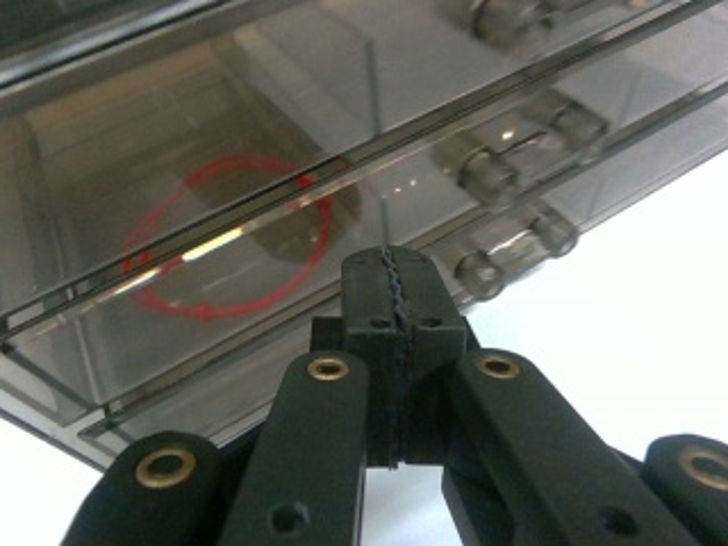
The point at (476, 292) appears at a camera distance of 13.3 centimeters.
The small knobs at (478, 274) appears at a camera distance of 13.3 centimeters.
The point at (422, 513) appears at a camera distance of 11.9 centimeters.
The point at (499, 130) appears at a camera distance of 10.6 centimeters.
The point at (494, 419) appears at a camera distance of 6.2 centimeters.
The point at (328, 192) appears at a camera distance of 9.3 centimeters.
